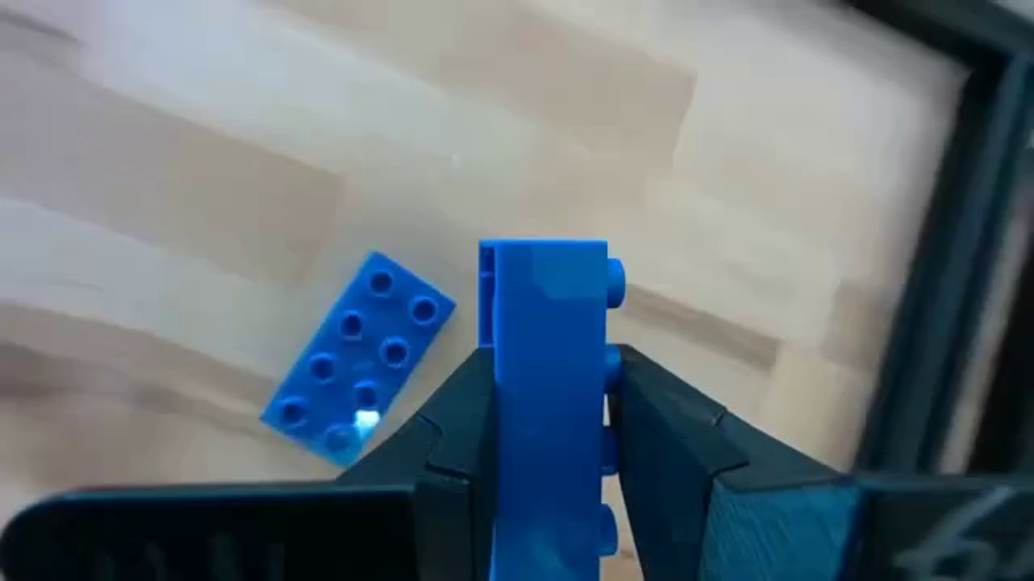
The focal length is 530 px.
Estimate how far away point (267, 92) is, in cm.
18.5
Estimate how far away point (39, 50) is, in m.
0.17
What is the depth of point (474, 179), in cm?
19.6
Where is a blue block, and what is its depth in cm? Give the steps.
Position in the image: (357, 362)
Edge pixels: (302, 445), (414, 275)
Size in the image = sqrt((414 - 302)**2 + (445 - 275)**2) = 204 px
Actual size ~ 6.4 cm
Depth = focal length * actual size / size in the image = 530 * 6.4 / 204 = 16.6 cm
